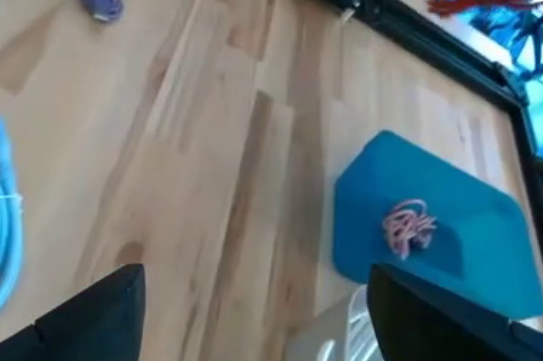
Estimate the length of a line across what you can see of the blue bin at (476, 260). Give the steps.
Real size ≈ 18.9 cm
Opposite edges: (334, 197), (529, 244)
Apparent size = sqrt((529 - 334)^2 + (244 - 197)^2) = 201 px
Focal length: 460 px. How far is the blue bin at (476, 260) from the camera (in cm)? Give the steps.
Depth = focal length * real size / apparent size = 460 * 18.9 / 201 = 43.3 cm
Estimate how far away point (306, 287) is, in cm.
37.5
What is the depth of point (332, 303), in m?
0.38
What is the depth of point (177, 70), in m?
0.42
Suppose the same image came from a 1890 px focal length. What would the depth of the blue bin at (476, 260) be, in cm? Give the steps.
Depth = focal length * real size / apparent size = 1890 * 18.9 / 201 = 177.7 cm
